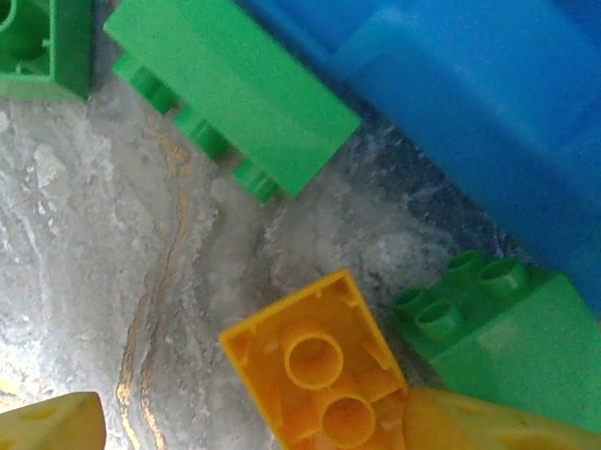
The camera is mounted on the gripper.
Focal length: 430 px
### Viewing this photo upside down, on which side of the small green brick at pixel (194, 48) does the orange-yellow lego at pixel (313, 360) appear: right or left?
left

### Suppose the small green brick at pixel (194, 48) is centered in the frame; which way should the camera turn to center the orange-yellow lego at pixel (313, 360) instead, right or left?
right

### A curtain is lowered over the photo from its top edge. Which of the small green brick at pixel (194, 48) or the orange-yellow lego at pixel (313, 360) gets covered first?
the small green brick

